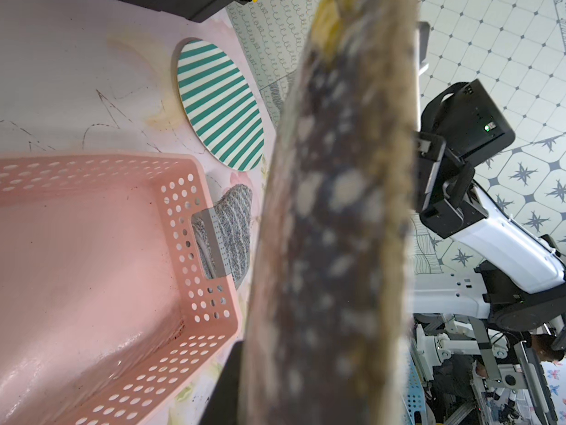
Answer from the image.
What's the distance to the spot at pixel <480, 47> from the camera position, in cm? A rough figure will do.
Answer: 62 cm.
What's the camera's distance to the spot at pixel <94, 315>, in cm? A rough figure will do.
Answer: 31 cm.
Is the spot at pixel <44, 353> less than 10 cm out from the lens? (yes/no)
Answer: No.
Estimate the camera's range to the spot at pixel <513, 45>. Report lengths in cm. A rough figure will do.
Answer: 60 cm.
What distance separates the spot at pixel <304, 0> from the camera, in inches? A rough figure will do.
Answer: 28 in.
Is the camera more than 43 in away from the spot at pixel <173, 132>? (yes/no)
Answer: No.
